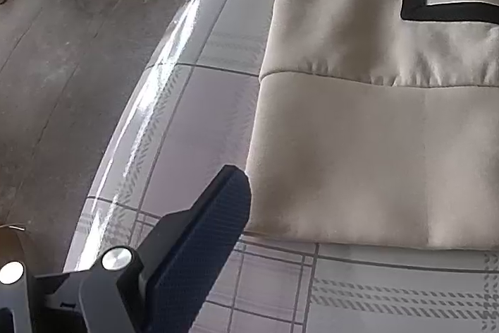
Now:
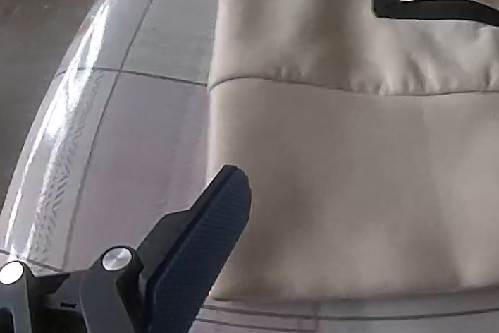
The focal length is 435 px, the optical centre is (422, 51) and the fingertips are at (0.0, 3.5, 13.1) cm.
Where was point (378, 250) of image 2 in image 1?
[369, 209]
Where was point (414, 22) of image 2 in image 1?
[433, 24]
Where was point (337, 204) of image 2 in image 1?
[342, 171]
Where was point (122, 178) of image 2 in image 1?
[190, 145]
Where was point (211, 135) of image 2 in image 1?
[256, 116]
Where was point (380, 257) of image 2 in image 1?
[370, 216]
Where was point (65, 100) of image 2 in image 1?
[151, 88]
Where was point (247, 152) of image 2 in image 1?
[279, 129]
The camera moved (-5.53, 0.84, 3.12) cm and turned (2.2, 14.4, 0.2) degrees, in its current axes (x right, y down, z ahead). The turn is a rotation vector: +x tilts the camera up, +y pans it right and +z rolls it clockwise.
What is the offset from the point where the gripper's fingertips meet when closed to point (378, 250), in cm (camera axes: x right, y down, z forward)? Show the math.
In image 1: (369, 209)
Lens distortion: large, but it mostly cancels out here
Corrected for the turn = (369, 209) rotated by (-2.2, -14.4, -0.2) degrees = (251, 240)
Shift in x = 251 − 378 = -127 px
Pixels from centre = 251 − 422 = -171 px
Depth = (focal length × move right − pixels from centre × move ahead) / shift = (435 × (-5.53) − (-171) × 3.12) / (-127) = (-2405.55 − (-533.52)) / (-127) = -1872.03 / (-127) = 14.7 cm
Right of the camera ≈ -1.6 cm
Down from the camera ≈ 7.3 cm
Offset = (right, down, depth) − fingertips = (-1.6, 7.3, 14.7) − (0.0, 3.5, 13.1) = (-1.6, 3.8, 1.6) cm
Between the fingers? no
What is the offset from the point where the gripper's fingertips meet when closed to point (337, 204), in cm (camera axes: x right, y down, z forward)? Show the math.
In image 1: (342, 171)
Lens distortion: large, but it mostly cancels out here
Corrected for the turn = (342, 171) rotated by (-2.2, -14.4, -0.2) degrees = (220, 201)
Shift in x = 220 − 337 = -117 px
Pixels from centre = 220 − 422 = -202 px
Depth = (focal length × move right − pixels from centre × move ahead) / shift = (435 × (-5.53) − (-202) × 3.12) / (-117) = (-2405.55 − (-630.24)) / (-117) = -1775.31 / (-117) = 15.2 cm
Right of the camera ≈ -3.2 cm
Down from the camera ≈ 5.7 cm
Offset = (right, down, depth) − fingertips = (-3.2, 5.7, 15.2) − (0.0, 3.5, 13.1) = (-3.2, 2.2, 2.1) cm
Between the fingers? no
